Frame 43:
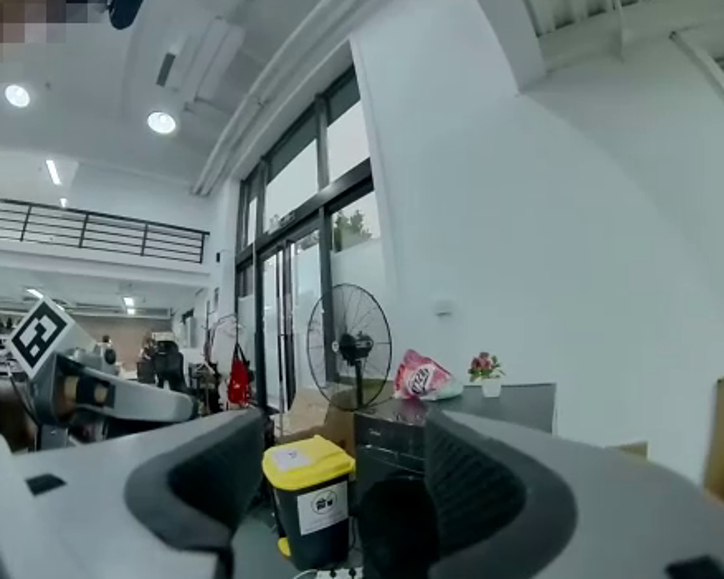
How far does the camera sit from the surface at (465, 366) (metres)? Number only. 1.30
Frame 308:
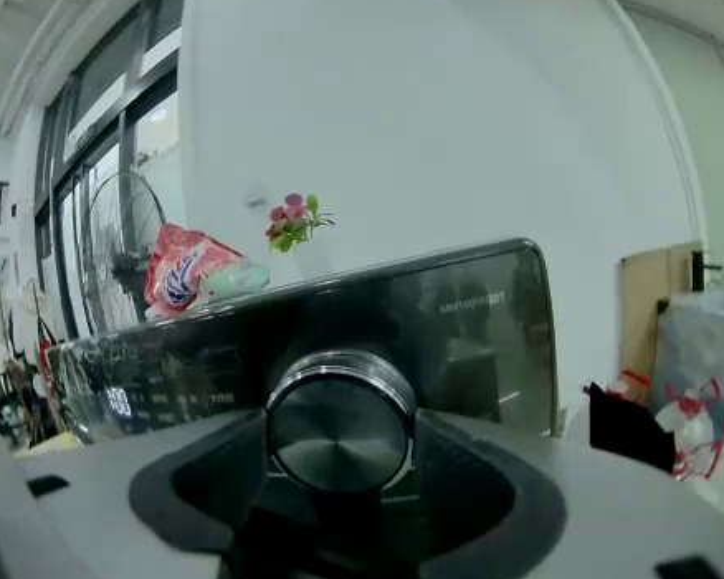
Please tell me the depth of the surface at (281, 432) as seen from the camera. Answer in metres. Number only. 0.09
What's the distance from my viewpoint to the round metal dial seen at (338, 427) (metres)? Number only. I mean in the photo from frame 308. 0.09
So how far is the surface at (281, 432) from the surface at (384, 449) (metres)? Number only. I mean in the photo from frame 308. 0.04
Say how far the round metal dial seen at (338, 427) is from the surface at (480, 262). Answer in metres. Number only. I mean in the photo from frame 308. 0.09
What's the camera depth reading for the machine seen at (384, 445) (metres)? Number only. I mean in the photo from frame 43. 0.69
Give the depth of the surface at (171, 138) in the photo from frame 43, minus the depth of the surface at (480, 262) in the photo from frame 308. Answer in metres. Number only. 3.22
